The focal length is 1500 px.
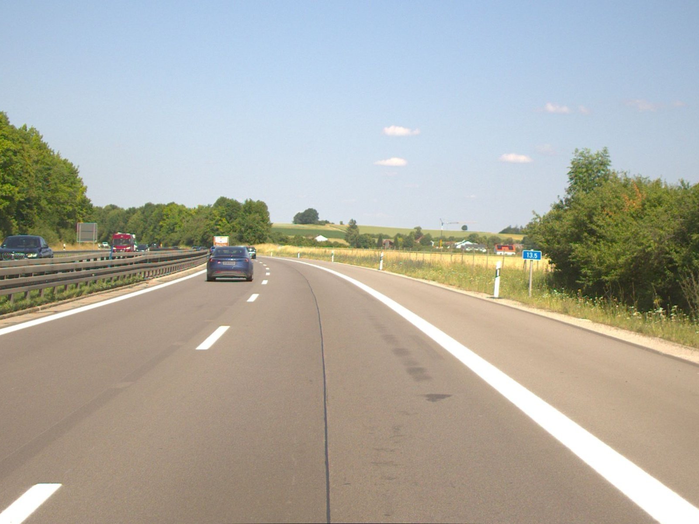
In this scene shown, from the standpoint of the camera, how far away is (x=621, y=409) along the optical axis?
45.8ft

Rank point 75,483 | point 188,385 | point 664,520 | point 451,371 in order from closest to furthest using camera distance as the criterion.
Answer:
point 664,520 → point 75,483 → point 188,385 → point 451,371

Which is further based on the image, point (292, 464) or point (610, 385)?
point (610, 385)

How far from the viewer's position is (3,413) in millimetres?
13117

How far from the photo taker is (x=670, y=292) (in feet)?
111

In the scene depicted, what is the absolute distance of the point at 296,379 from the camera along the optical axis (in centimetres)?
1652

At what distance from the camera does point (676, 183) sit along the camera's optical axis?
40.6 metres

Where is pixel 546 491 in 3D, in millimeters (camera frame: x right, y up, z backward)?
(1209, -1396, -9196)

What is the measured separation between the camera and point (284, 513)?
8481mm

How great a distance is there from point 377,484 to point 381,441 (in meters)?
2.21

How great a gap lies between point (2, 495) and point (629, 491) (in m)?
3.81

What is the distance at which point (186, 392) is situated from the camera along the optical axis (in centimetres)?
1516

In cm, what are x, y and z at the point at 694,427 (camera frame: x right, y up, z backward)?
(288, -138, -1252)

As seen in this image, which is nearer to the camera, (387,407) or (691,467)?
(691,467)

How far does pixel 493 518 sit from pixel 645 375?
9.65 metres

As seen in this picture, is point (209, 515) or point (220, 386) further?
point (220, 386)

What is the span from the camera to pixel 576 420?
1300 centimetres

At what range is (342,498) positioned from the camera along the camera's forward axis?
891 centimetres

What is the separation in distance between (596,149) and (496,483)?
38.2 metres

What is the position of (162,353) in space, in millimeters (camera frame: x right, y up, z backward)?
(-2529, -1231, -20270)

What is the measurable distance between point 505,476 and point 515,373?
7.96 meters

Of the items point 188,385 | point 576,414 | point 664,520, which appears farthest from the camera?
point 188,385

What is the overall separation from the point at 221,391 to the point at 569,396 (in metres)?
3.50
